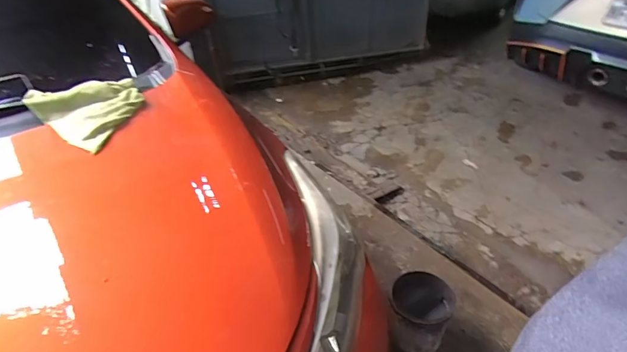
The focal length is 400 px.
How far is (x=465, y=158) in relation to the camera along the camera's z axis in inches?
103.54

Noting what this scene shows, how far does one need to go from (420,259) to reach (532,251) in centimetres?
61.5

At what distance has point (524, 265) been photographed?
1958 mm

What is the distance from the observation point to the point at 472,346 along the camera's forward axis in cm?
149.9

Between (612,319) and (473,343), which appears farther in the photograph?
(473,343)

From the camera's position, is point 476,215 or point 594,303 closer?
point 594,303

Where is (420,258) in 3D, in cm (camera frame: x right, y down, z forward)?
(52.7, 41.0, 193.2)

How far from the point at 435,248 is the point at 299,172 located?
1296mm

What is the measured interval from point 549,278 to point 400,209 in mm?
805

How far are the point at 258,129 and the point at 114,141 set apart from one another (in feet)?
1.122

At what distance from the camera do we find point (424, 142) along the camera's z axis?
2812mm

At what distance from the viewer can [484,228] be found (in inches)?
84.42

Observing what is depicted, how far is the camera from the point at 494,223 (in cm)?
216.7

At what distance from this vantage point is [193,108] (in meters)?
1.011

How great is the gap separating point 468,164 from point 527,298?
3.411 feet

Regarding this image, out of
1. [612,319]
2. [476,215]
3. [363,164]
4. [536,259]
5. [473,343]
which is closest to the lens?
[612,319]

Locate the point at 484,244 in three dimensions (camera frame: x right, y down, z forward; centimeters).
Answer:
(90.3, 36.3, 206.4)

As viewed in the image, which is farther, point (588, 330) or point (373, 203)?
point (373, 203)

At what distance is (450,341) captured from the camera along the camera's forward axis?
1516mm

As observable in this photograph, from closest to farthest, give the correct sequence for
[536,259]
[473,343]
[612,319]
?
[612,319]
[473,343]
[536,259]

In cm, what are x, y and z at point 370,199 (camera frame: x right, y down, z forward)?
(33.9, 13.6, 230.8)

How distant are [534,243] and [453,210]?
0.443m

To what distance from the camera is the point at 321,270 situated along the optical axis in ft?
2.536
